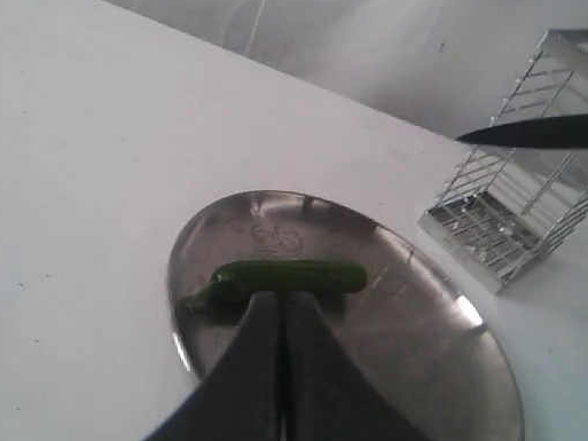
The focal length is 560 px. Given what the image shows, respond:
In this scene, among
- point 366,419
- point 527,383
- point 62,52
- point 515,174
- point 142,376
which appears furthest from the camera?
point 515,174

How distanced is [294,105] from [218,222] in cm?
27.8

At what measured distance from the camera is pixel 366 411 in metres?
0.077

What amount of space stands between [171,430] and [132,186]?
0.312 m

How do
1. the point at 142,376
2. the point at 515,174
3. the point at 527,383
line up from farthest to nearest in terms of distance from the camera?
1. the point at 515,174
2. the point at 527,383
3. the point at 142,376

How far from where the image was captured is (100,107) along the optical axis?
428mm

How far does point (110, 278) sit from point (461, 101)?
609 mm

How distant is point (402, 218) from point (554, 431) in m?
0.197

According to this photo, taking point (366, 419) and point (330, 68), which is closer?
point (366, 419)

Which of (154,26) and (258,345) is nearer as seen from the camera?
(258,345)

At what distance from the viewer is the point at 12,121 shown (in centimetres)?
36.4

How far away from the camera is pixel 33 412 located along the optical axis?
8.70 inches

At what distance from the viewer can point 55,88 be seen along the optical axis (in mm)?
420

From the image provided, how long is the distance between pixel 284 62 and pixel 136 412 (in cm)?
55.7

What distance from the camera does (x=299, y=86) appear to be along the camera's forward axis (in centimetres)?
66.5

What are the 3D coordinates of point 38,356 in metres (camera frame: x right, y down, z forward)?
(-0.108, 0.057, 0.241)

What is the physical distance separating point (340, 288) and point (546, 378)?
0.165 metres

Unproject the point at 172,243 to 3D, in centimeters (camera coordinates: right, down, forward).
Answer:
(-7.3, 1.4, 33.8)

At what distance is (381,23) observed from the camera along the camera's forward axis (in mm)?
703

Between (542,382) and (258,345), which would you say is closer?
(258,345)

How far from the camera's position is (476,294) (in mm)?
440

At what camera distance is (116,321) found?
27.5 cm

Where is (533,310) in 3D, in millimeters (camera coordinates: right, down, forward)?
(188, 71, 460)
